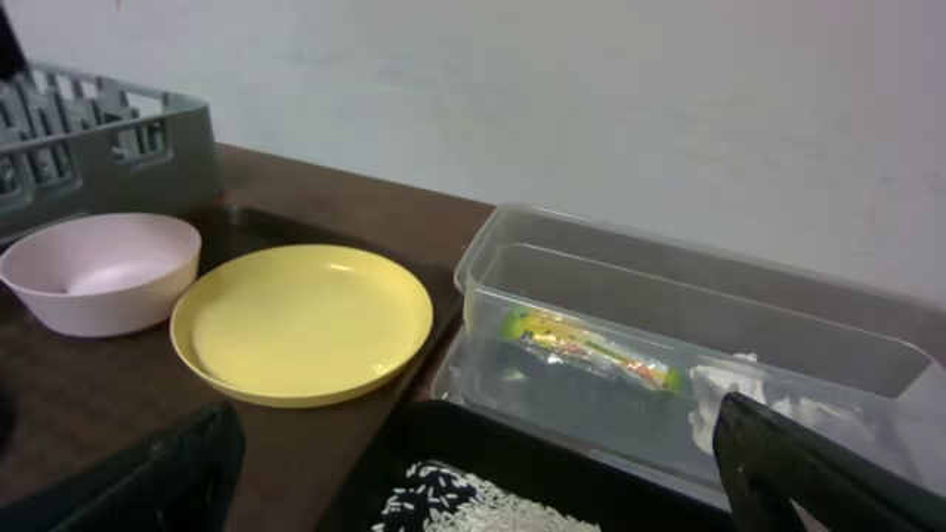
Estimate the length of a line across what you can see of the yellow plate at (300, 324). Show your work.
Real size ≈ 18.3 cm
Edge pixels: (170, 326), (430, 326)
Size in pixels = 430 − 170 = 260 px
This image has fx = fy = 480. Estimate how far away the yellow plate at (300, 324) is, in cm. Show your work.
Depth = focal length × real size ÷ size in pixels = 480 × 18.3 ÷ 260 = 33.8 cm
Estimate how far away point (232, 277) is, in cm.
39.6
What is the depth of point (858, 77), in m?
0.465
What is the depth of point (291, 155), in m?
0.689
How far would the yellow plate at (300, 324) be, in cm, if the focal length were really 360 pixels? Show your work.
Depth = focal length × real size ÷ size in pixels = 360 × 18.3 ÷ 260 = 25.3 cm
